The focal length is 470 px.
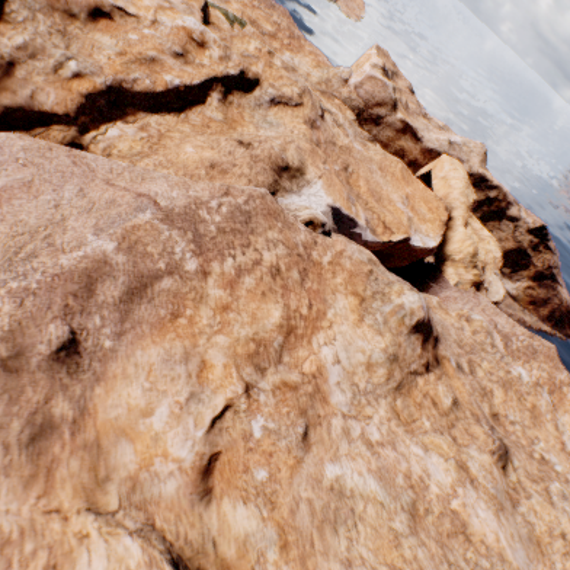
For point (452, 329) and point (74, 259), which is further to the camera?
point (452, 329)

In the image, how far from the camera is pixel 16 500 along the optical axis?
41.2 ft

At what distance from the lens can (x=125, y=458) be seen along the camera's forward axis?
15399 mm

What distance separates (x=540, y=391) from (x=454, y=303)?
13.1m

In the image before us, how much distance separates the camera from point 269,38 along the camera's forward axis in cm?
5386

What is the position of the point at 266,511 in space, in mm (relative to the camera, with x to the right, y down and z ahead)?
(-606, 7850, 17312)

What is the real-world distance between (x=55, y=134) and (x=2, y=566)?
65.8ft

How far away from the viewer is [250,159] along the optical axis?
2804 centimetres

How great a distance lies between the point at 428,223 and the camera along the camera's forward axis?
145 ft

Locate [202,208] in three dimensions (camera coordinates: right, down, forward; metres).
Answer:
(-3.87, -3.72, 21.92)

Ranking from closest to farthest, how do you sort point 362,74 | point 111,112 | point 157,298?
1. point 157,298
2. point 111,112
3. point 362,74

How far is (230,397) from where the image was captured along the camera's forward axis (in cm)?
1893

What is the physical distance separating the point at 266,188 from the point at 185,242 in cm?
943

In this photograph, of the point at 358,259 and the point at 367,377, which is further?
the point at 358,259

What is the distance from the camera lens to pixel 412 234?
134 ft

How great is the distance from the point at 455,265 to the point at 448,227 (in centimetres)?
482

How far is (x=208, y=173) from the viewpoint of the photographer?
2667 centimetres

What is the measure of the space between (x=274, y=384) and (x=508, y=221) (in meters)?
55.6

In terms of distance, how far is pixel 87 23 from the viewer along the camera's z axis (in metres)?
29.2

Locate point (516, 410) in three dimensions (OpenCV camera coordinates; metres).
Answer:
(15.69, 8.30, 31.98)

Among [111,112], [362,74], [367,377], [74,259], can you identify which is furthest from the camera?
[362,74]

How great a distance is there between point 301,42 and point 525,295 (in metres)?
48.1
